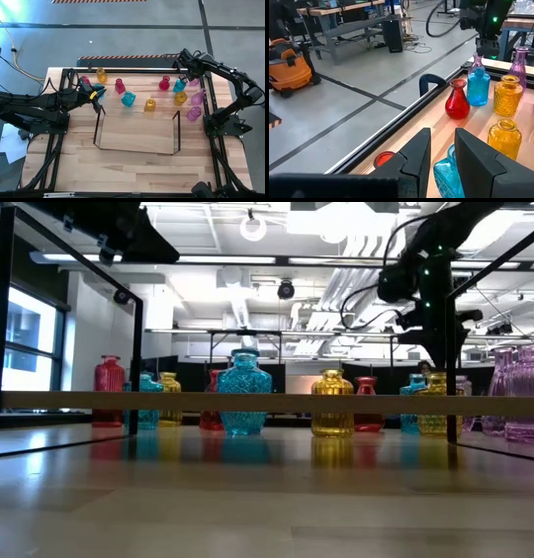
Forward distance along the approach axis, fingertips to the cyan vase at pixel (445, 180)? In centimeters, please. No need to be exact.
13
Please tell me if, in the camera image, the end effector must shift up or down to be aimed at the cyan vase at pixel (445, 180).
down
